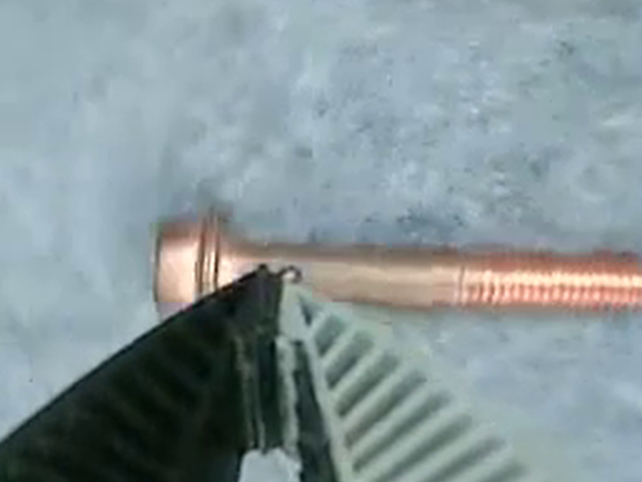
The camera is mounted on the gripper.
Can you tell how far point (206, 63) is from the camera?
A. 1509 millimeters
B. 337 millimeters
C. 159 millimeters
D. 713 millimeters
C
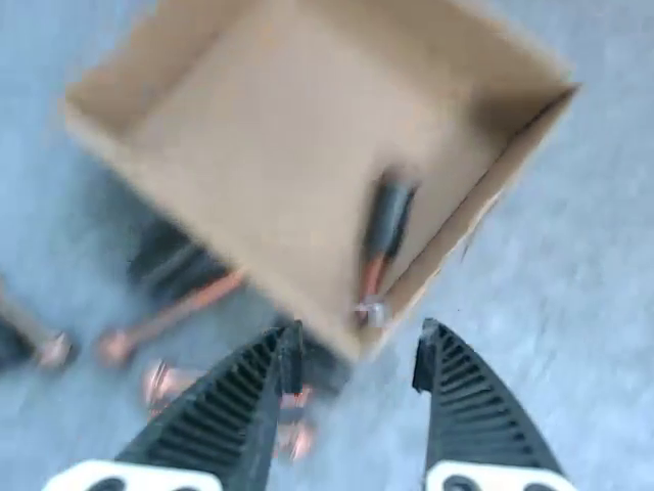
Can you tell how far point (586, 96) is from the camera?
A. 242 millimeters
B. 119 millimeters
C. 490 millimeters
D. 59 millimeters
A
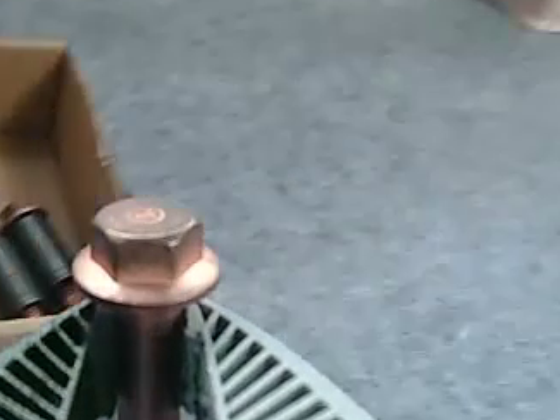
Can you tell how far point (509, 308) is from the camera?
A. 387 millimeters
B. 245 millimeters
A
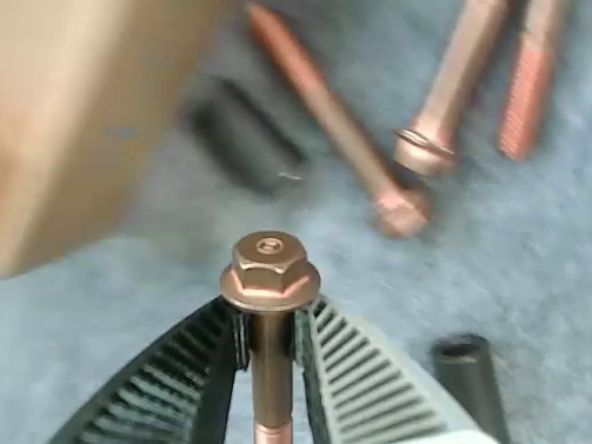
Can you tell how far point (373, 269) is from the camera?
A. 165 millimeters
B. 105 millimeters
A
